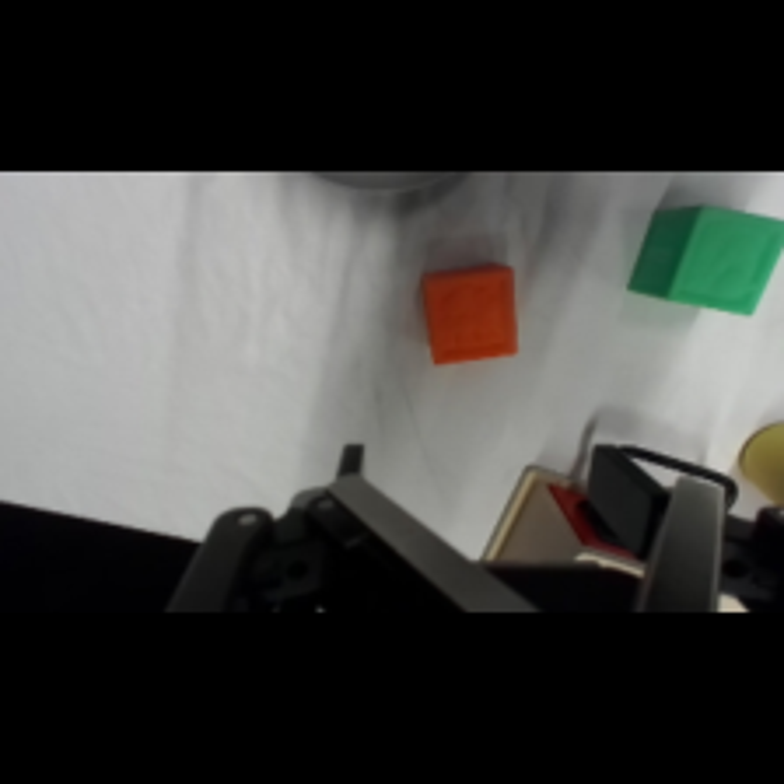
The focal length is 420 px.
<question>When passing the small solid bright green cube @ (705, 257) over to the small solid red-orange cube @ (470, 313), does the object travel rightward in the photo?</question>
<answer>no</answer>
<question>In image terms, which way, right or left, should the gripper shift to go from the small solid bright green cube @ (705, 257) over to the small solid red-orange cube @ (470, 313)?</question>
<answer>left</answer>
